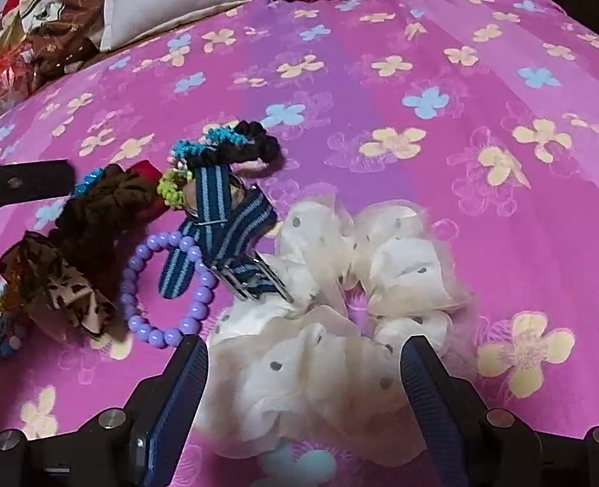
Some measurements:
the spot at (x=548, y=259) distance from lens - 0.164 m.
lens-to-spot at (x=143, y=92) distance - 0.397 m.
which farther the spot at (x=529, y=253) or the spot at (x=352, y=83) - The spot at (x=352, y=83).
the spot at (x=196, y=395) depth from viewpoint - 0.097 m.
depth reading for the spot at (x=18, y=181) - 0.138 m.
est. distance the spot at (x=196, y=395) to the spot at (x=23, y=405) - 0.168 m.
